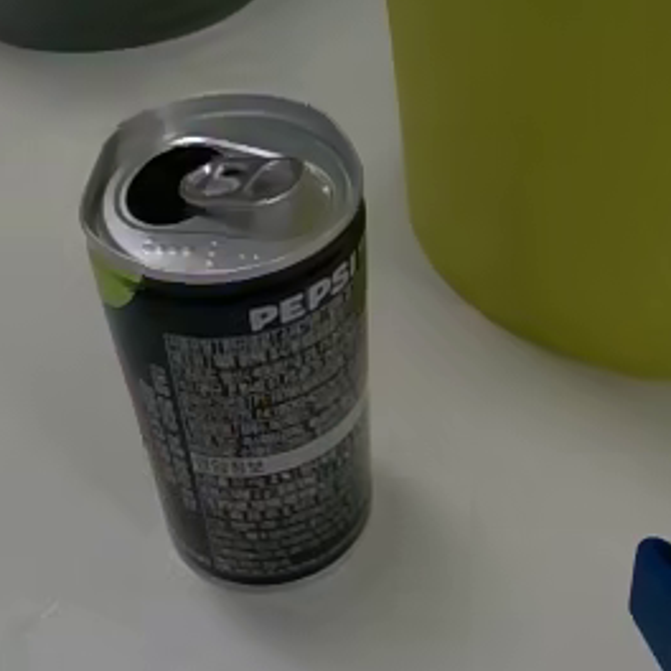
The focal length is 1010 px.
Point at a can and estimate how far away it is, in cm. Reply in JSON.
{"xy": [235, 341], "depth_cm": 17.2}
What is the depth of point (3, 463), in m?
0.265
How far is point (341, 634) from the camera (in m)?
0.224
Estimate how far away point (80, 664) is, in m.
0.222
